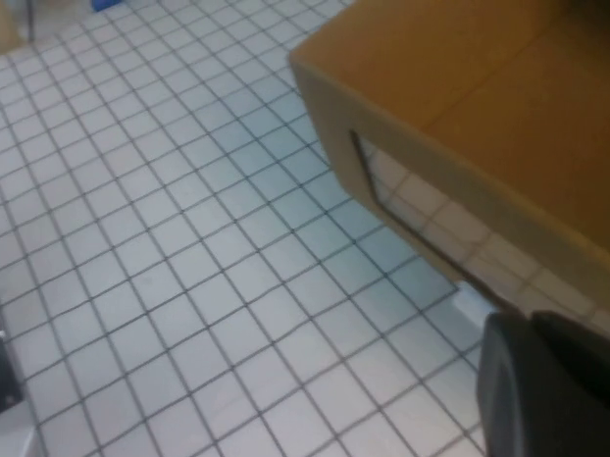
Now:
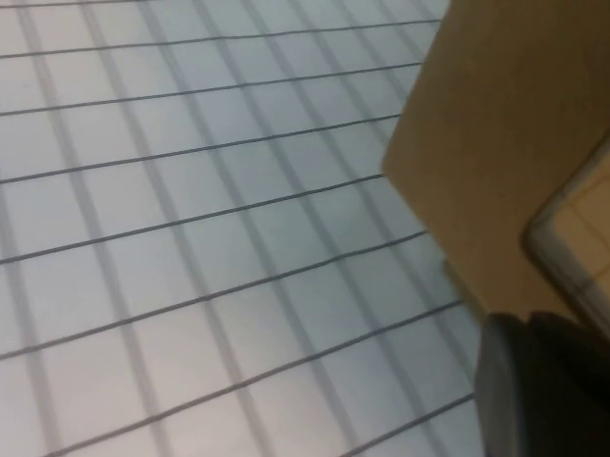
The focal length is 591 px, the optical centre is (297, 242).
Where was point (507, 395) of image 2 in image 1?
on the gripper
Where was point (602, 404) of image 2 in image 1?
on the gripper
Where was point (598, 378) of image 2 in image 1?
on the gripper
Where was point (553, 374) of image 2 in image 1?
on the gripper
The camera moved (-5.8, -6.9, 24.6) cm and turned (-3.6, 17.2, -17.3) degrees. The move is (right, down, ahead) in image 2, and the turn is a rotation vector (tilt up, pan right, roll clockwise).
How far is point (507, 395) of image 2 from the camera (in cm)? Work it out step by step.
Same point in image 1: it moves with the camera, so can't triangulate
Depth ≈ 9.1 cm
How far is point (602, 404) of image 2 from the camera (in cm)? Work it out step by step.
Same point in image 1: it moves with the camera, so can't triangulate
Depth ≈ 8.4 cm
